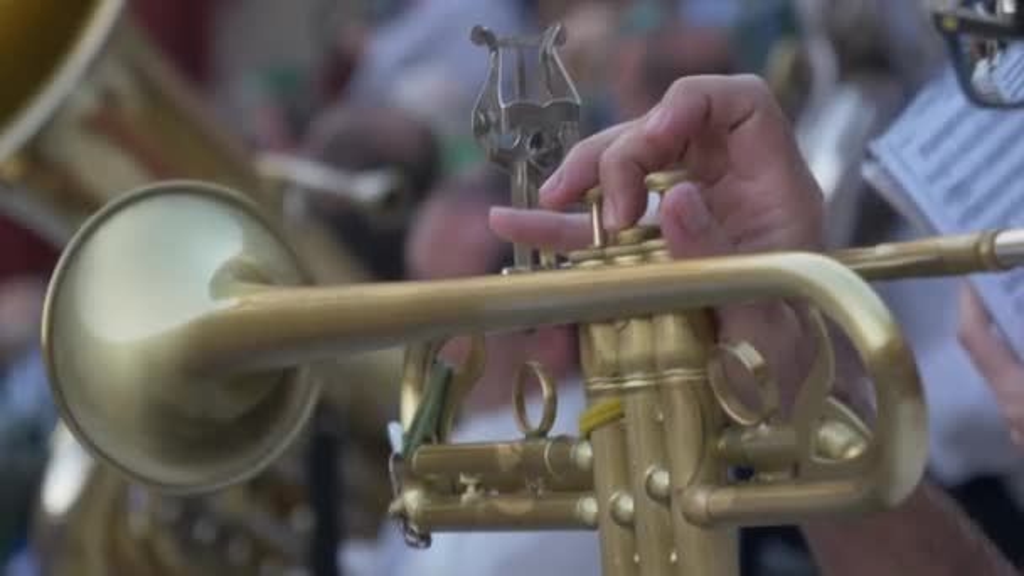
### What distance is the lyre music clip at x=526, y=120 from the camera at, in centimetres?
160.5 centimetres or so.

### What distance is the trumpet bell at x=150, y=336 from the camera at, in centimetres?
164.4 centimetres or so.

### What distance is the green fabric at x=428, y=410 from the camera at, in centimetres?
162.1 centimetres or so.

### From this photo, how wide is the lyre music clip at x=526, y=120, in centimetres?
Somewhere near 4.3 centimetres.

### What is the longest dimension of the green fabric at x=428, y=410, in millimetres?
It's 43 millimetres long.

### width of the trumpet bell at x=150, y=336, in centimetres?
About 13.0 centimetres across.

